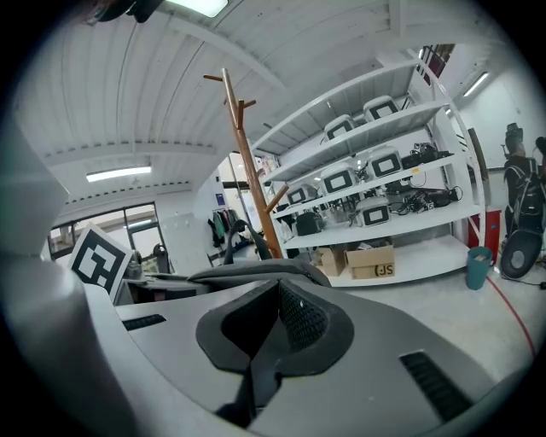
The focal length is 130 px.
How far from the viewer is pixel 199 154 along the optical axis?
2.239m

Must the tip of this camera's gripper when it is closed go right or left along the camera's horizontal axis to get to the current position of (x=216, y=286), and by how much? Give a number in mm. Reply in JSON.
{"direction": "left", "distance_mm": 81}

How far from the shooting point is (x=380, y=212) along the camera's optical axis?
961 millimetres

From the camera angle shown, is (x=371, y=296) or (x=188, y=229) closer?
(x=371, y=296)

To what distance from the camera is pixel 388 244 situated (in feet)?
2.926

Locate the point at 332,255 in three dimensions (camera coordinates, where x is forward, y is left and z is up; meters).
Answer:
(1.170, -0.518, -0.368)

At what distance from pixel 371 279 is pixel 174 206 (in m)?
4.525

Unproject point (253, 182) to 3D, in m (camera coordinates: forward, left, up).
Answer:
(0.352, 0.070, 0.100)

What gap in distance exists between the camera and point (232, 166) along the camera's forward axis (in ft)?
17.931

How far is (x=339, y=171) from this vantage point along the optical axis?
3.296 feet

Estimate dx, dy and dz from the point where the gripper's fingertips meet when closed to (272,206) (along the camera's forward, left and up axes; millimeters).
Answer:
(245, 10, 85)

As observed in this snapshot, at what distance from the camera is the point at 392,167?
2.660 ft

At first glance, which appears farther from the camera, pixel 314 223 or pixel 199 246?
pixel 199 246

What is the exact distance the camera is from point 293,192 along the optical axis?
1.436 meters

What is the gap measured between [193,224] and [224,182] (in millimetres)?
2419

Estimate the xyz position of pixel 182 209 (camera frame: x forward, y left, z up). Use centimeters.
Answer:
(329.8, 282.2, 23.9)

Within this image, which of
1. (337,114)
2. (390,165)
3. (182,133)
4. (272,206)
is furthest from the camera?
(182,133)

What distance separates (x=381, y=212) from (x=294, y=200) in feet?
2.892

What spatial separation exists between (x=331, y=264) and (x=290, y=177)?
1147 mm

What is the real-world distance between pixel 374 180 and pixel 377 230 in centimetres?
40.2

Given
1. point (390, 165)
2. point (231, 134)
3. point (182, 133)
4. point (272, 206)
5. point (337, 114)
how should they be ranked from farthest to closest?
point (231, 134)
point (182, 133)
point (337, 114)
point (390, 165)
point (272, 206)

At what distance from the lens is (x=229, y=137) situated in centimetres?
223.0

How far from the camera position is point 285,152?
1765 mm

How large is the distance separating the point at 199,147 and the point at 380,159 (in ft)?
9.589

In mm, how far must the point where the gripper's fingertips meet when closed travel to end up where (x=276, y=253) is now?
250

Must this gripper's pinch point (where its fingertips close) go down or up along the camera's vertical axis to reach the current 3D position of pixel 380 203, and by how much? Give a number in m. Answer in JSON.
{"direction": "up", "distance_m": 0.175}
